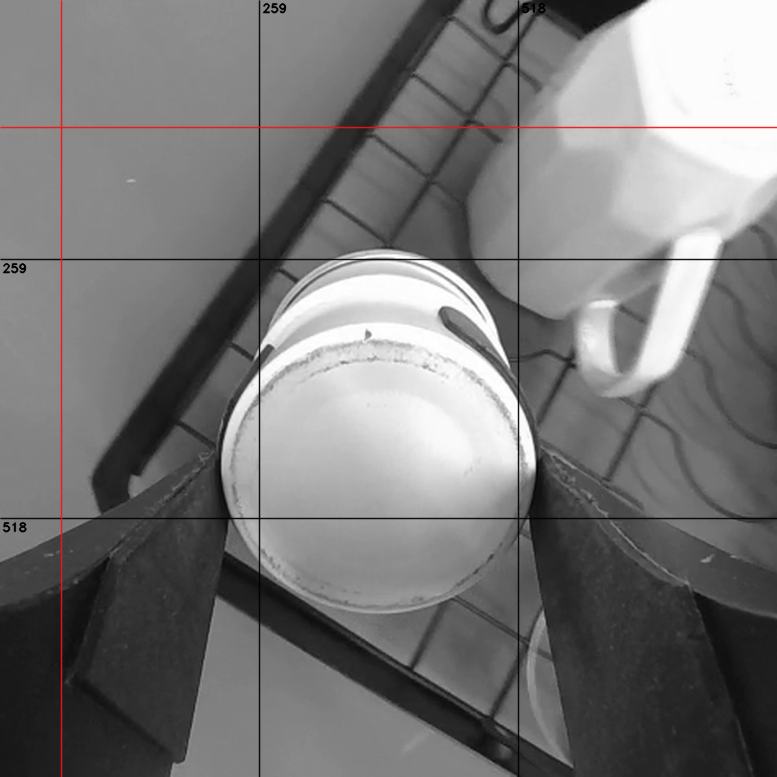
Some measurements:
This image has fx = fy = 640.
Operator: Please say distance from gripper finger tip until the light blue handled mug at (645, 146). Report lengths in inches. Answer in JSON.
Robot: {"result_in": 4.3}
